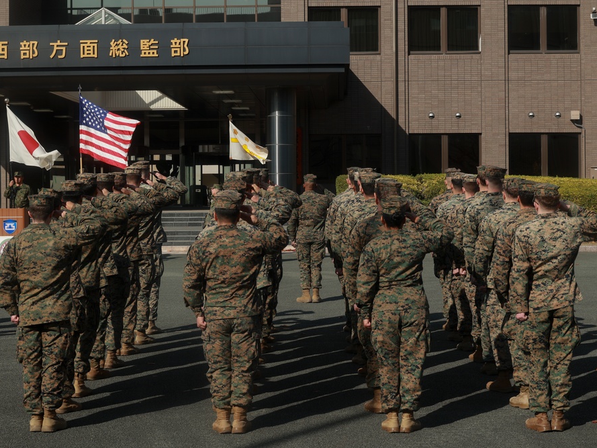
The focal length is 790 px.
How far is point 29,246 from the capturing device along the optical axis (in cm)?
681

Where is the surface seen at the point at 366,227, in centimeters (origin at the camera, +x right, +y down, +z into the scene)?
(63, 3, 722)

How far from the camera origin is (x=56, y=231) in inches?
276

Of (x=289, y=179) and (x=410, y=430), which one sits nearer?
(x=410, y=430)

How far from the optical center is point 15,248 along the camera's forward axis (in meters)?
6.84

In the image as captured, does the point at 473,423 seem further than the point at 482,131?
No

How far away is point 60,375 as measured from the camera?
679 cm

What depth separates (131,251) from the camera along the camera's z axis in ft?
32.1

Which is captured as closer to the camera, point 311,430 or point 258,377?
point 311,430

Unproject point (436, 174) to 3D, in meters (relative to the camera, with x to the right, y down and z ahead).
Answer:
(5.03, -1.81, 28.49)

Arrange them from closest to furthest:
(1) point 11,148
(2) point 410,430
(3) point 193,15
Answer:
(2) point 410,430 → (1) point 11,148 → (3) point 193,15

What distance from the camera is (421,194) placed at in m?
27.0

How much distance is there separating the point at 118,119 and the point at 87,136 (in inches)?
31.5

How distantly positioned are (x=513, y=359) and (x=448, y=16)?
25197 millimetres

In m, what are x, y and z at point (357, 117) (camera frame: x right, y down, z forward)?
(2.29, -4.13, 30.38)

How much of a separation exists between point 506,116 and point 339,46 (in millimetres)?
9039

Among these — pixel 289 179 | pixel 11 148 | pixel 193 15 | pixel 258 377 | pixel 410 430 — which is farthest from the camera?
pixel 193 15

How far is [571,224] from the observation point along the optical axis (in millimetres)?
6560

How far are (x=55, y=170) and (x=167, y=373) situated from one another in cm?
2776

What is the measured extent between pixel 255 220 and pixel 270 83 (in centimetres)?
1827

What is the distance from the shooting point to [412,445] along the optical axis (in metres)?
6.27

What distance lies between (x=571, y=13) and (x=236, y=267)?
27.6 metres

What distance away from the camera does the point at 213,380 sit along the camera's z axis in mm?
6680
